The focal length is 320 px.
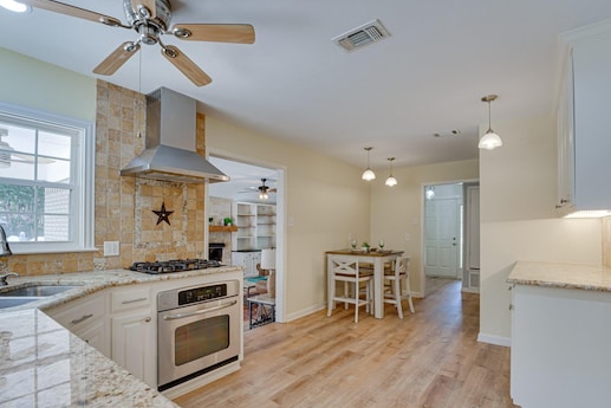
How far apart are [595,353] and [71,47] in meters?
3.70

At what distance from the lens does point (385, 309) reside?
4.93m

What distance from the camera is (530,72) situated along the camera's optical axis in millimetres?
2593

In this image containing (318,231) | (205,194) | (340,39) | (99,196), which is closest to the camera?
(340,39)

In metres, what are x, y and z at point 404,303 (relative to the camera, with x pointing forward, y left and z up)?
(5.32, -1.60, -1.63)

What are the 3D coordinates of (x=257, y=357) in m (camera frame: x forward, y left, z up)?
(2.97, 0.47, -1.46)

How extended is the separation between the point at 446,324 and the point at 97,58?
4569 mm

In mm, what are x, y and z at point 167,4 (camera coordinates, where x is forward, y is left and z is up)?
(1721, 739, 1053)

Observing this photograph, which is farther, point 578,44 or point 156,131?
point 156,131

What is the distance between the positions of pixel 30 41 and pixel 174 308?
6.54ft

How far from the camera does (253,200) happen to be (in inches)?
360

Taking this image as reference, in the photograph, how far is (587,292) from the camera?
6.36 ft

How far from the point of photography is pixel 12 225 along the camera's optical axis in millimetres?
2151

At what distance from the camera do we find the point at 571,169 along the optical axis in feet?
7.10

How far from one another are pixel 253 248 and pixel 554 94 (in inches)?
289

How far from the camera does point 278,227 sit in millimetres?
4270

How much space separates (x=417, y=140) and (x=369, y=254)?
1631 mm

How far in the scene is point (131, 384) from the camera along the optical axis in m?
0.62

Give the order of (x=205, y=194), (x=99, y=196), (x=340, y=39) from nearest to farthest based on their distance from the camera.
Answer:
(x=340, y=39)
(x=99, y=196)
(x=205, y=194)

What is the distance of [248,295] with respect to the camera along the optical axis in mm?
4472

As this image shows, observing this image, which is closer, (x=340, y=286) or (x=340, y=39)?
(x=340, y=39)

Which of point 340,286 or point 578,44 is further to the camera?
point 340,286

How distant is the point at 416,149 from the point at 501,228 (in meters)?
1.67
